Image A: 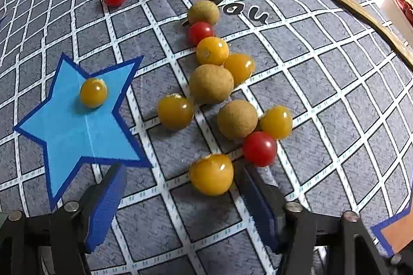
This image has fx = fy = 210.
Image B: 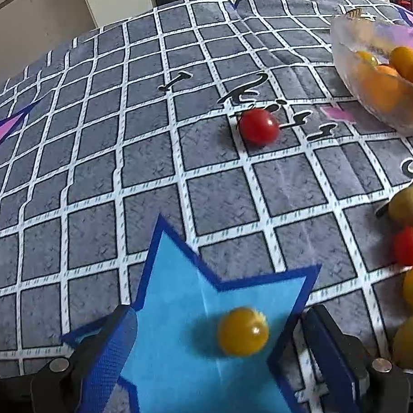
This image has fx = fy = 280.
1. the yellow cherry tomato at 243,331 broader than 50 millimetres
No
